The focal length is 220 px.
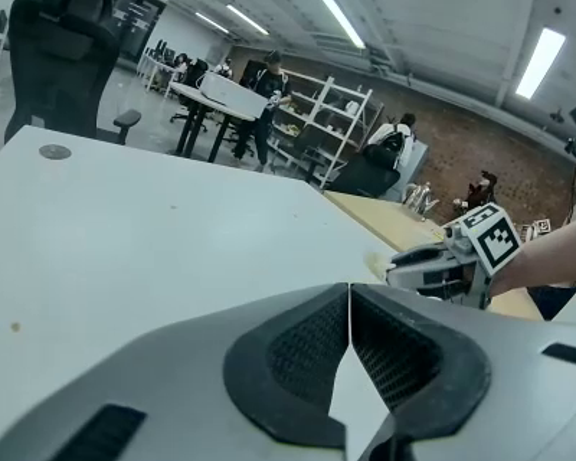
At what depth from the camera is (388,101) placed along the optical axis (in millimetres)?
3275

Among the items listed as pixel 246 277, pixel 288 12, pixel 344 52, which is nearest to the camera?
pixel 246 277

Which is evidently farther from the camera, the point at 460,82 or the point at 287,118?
the point at 287,118

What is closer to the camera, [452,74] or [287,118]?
[452,74]

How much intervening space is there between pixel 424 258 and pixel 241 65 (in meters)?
5.938

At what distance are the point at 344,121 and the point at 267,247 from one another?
391.2 cm

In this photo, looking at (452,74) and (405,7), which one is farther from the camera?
(452,74)

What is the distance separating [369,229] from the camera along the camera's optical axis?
683 millimetres

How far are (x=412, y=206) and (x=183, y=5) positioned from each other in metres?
7.023

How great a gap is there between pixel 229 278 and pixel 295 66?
18.627 feet

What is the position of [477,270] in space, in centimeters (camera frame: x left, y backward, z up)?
(-23.7, -22.0, -6.5)

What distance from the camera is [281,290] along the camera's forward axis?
0.303m

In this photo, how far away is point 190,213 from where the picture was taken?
35.8cm

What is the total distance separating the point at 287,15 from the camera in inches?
111.02

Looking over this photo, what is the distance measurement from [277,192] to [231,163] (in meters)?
2.515

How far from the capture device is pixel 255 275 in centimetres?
30.7

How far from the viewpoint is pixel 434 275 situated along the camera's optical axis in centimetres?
25.7

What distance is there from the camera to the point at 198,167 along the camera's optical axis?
0.514 meters

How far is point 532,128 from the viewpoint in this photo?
5.613ft

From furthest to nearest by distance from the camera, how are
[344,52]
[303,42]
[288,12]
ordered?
[303,42]
[344,52]
[288,12]

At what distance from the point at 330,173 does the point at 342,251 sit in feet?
11.383

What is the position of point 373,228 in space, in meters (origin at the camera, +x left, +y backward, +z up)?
(-0.273, -0.673, 0.000)

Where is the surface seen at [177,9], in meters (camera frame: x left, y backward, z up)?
(3.258, -3.738, 5.227)
